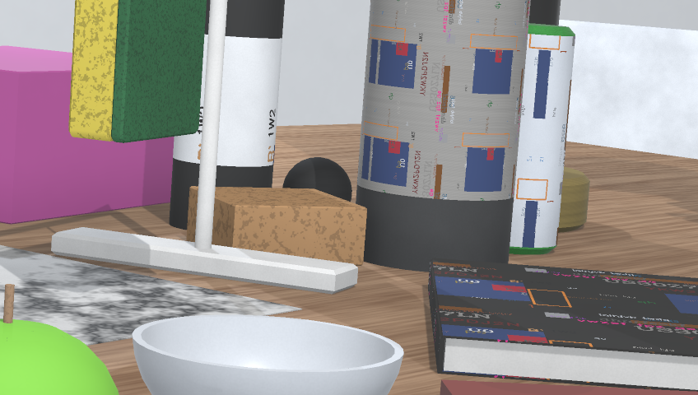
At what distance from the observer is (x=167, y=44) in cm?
85.1

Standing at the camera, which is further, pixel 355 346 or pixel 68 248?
pixel 68 248

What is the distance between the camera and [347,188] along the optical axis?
1.150 m

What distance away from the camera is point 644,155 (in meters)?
1.814

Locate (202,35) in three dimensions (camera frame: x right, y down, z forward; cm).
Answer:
(-6.8, -7.5, 88.1)

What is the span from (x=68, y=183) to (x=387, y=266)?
0.706ft

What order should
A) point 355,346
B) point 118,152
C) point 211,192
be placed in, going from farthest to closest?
1. point 118,152
2. point 211,192
3. point 355,346

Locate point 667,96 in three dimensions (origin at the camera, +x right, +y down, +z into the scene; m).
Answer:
(0.360, -0.114, 2.135)

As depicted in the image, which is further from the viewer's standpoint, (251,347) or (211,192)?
(211,192)

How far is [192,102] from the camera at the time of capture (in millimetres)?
880

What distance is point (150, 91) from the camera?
84.1 centimetres

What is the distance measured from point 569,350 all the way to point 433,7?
29.2 cm

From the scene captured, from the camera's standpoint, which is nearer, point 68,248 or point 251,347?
point 251,347

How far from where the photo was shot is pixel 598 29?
215.6 cm

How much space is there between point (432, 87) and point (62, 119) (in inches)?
9.29

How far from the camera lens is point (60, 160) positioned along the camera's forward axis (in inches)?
43.80

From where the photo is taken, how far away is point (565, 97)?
110.5cm

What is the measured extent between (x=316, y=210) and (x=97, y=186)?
196 millimetres

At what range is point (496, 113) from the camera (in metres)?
1.018

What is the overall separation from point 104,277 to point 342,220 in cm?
14.9

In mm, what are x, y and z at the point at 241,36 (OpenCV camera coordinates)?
(-62, -93, 1090)

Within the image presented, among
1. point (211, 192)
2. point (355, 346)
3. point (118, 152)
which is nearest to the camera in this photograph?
point (355, 346)

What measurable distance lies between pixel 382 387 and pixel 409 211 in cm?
40.2
